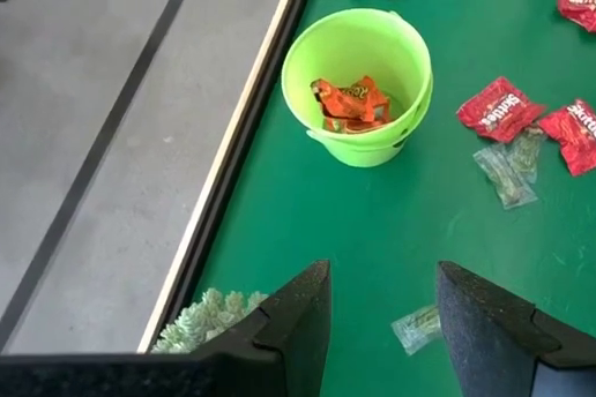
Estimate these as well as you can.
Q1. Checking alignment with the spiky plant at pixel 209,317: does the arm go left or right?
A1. Left

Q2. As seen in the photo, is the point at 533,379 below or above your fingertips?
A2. Below

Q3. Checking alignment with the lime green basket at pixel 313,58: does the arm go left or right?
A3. Left

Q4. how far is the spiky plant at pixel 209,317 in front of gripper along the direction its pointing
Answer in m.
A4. Roughly 0.171 m

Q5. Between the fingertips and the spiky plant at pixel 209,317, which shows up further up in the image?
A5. The fingertips

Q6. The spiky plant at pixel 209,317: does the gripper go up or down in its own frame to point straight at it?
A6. Down

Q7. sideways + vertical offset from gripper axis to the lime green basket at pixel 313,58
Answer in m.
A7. 0.052 m left and 0.074 m up

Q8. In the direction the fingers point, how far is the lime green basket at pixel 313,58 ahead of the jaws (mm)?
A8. Roughly 346 mm

